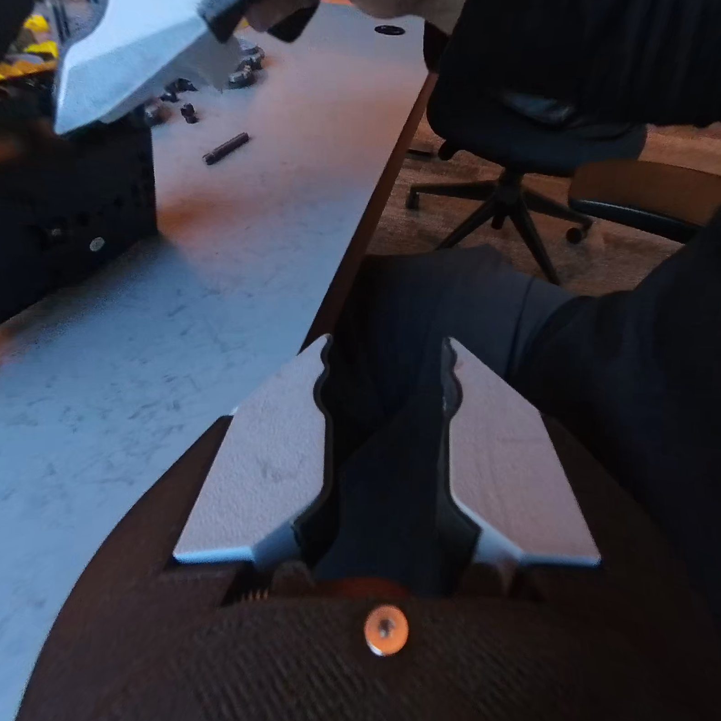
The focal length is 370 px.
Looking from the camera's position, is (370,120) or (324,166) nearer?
(324,166)

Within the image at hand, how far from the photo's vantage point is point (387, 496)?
212 millimetres

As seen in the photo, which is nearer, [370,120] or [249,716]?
[249,716]

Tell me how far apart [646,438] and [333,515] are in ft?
0.436

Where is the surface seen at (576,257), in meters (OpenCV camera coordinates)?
(0.769, -0.362, 1.249)

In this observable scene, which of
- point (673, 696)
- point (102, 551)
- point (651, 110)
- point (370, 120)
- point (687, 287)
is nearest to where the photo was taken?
point (673, 696)

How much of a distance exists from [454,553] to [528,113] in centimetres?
97.7

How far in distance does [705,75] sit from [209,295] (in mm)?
311

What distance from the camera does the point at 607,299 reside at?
0.734 ft

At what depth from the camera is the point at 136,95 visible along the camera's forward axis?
0.136 m

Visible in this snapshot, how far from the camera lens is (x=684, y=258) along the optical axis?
0.175 metres

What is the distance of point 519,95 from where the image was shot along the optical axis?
78.3 centimetres

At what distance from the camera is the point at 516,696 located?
0.134 ft

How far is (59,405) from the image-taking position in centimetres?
14.3

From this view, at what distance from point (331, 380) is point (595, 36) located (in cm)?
27.3

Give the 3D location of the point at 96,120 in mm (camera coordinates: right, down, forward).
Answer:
(-90, -82, 139)

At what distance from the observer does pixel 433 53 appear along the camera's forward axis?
24.4 cm

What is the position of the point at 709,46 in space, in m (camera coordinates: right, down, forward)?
(0.199, -0.178, 0.198)

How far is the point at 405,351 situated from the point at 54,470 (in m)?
0.239

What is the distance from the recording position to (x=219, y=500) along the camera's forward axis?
0.241ft

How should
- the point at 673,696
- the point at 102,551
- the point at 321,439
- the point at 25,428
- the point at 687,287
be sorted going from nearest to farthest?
the point at 673,696, the point at 102,551, the point at 321,439, the point at 25,428, the point at 687,287

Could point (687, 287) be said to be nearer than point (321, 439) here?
No

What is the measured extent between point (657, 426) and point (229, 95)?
0.367 m
